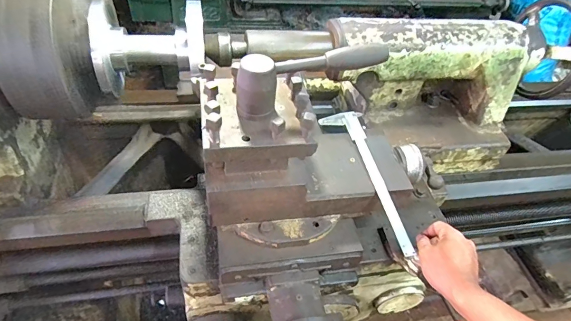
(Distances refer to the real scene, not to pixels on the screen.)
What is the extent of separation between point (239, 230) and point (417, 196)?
0.364 meters

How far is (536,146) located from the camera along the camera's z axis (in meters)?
1.064

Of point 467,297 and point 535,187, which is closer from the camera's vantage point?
point 467,297

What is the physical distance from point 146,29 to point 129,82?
53.1 cm

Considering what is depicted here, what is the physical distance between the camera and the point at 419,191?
0.717 meters

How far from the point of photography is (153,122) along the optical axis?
92.7 centimetres

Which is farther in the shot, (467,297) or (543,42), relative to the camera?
(543,42)

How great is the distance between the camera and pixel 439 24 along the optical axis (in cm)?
72.6

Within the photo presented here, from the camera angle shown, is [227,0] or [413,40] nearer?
[413,40]

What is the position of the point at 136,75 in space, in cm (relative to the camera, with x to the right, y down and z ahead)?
(-97.9, -55.6, 241.2)

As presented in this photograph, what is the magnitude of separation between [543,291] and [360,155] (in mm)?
1011

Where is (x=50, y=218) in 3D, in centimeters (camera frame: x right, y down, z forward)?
(-40.7, 10.1, 63.6)

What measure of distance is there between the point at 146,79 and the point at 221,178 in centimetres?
218.1

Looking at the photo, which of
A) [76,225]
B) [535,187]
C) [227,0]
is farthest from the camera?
[227,0]

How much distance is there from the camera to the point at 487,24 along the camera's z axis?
2.457 feet

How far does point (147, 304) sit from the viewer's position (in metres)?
1.370

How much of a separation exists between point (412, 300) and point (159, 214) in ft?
1.704

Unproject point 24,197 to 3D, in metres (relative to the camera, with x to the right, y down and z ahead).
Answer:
(-0.480, 0.069, 0.676)

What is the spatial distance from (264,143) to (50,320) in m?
0.856

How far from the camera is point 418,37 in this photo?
2.269 feet

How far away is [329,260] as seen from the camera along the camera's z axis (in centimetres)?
56.6

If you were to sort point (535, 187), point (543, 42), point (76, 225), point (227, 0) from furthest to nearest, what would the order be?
point (227, 0)
point (535, 187)
point (543, 42)
point (76, 225)

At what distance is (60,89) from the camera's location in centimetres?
55.7
